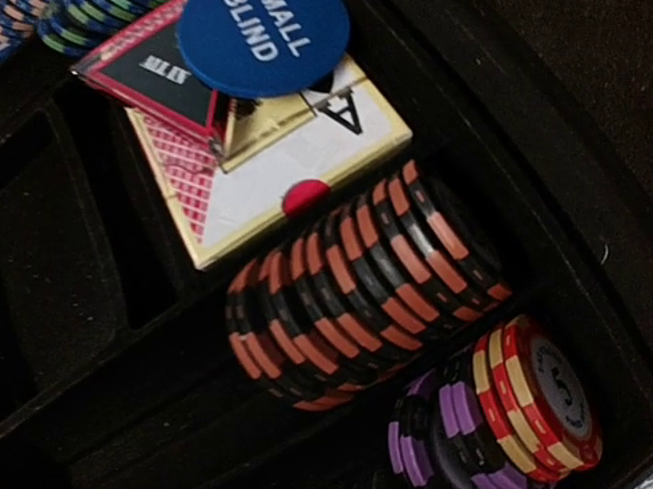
Q1. Is the point at (371, 28) farther from the camera than the point at (93, 31), or is it the other way around?
A1. the point at (93, 31)

Q2. Is the point at (216, 407) farther from the camera than the point at (617, 49), or is it the other way around?
A2. the point at (216, 407)

Q3. Is the point at (355, 253) farther from the camera than the point at (366, 59), or is it the other way around?
A3. the point at (366, 59)

